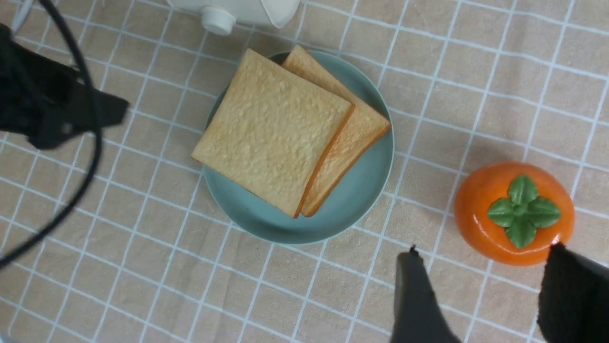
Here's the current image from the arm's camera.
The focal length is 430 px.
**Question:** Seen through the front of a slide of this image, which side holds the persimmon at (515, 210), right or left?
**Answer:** Right.

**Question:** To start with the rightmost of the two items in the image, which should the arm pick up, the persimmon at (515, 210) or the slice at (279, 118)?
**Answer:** The persimmon.

